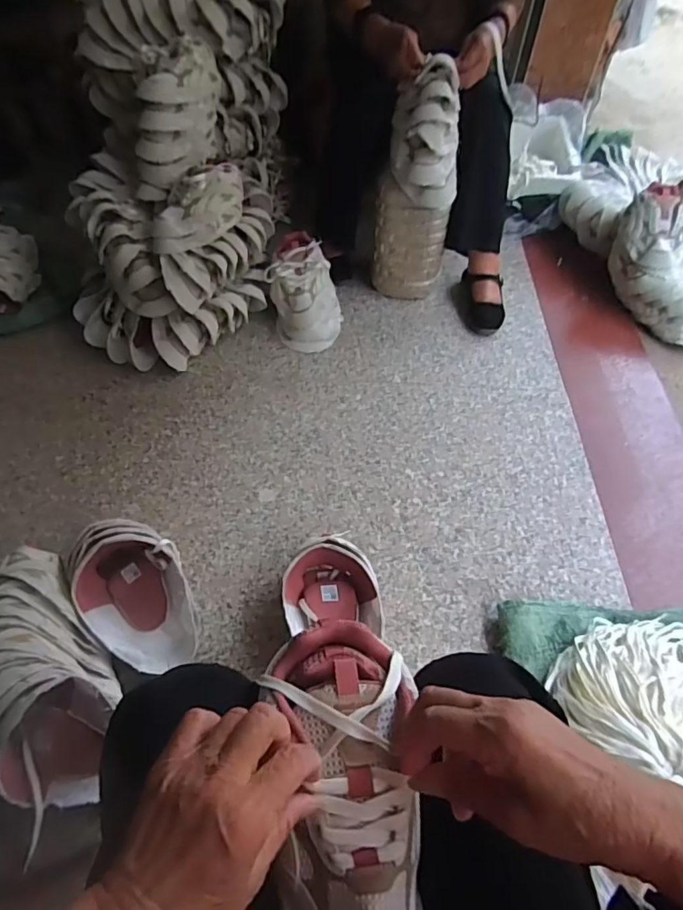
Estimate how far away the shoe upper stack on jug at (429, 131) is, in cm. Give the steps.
Endpoints: (430, 55), (423, 208)
Physical size ≈ 32.7 cm
Size in pixels = √((430 − 423)² + (208 − 55)²) = 153 px
Focal length ≈ 530 px
Distance from the camera = focal length × physical size / size in pixels = 530 × 32.7 / 153 = 113.3 cm
